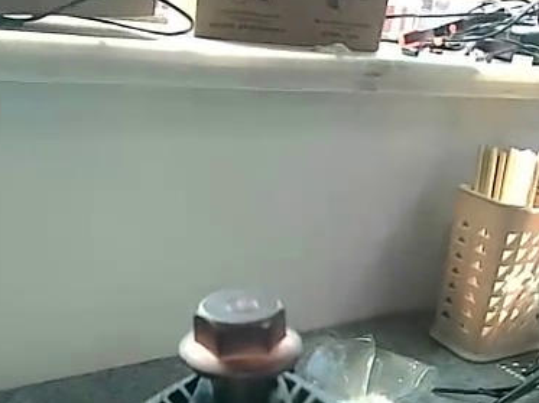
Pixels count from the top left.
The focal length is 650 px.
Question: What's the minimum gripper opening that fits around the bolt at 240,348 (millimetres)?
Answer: Approx. 15 mm.

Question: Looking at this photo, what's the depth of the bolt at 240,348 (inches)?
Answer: Approx. 4.2 in.

